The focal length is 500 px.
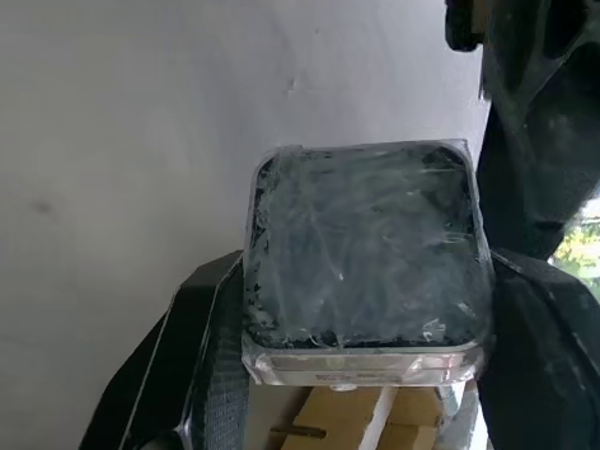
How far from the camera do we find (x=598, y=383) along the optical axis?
5.9 cm

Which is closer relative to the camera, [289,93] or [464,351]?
[464,351]

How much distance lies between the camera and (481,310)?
80 millimetres

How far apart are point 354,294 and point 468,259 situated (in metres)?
0.02

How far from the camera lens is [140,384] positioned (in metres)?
0.07

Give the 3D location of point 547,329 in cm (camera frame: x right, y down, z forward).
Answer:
(3.4, 1.4, 6.7)

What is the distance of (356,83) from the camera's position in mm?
288

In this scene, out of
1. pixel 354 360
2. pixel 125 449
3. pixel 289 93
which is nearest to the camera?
pixel 125 449

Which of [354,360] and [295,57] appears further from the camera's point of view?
[295,57]

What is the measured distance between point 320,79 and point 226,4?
0.07 metres

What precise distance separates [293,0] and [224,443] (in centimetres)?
22.3

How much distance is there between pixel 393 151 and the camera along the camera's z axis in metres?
0.10

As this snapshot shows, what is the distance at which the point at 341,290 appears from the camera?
8.4cm

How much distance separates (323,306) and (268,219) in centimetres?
2.1

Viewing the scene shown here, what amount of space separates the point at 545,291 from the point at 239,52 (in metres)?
0.17

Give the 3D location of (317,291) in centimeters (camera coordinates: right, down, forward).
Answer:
(0.3, 1.1, 8.4)

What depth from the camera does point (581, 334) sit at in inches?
2.49

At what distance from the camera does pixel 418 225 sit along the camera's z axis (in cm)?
8.9

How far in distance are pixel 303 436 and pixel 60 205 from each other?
0.11 meters

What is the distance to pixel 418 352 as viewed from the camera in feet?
0.25

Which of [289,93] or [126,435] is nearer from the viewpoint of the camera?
[126,435]

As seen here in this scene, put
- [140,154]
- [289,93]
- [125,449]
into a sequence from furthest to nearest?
[289,93]
[140,154]
[125,449]

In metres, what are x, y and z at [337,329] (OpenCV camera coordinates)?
(0.006, 0.017, 0.080)
